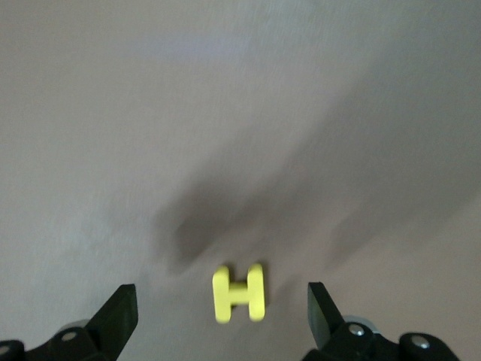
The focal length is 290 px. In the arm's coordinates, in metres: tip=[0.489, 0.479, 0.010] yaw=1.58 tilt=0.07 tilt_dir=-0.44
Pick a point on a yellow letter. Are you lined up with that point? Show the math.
Yellow letter: pixel (229, 295)
Spot straight below the gripper: (223, 283)
Error right in the picture ~ 0.004 m
Error up in the picture ~ -0.007 m
Picture right, in the arm's axes = (cos(yaw), sin(yaw)) = (cos(1.58), sin(1.58)) = (-0.009, 1.000)
Picture up, in the arm's axes = (-sin(yaw), cos(yaw)) = (-1.000, -0.009)
Move = error right * picture right + error up * picture up = 0.004 * (-0.009, 1.000) + (-0.007) * (-1.000, -0.009) = (0.007, 0.004) m
Goal = tip + move = (0.489, 0.479) + (0.007, 0.004) = (0.496, 0.483) m
Distance to move = sqrt(0.007**2 + 0.004**2) = 0.008 m
Lined up (within 0.02 m)? 0.008 < 0.02, so yes
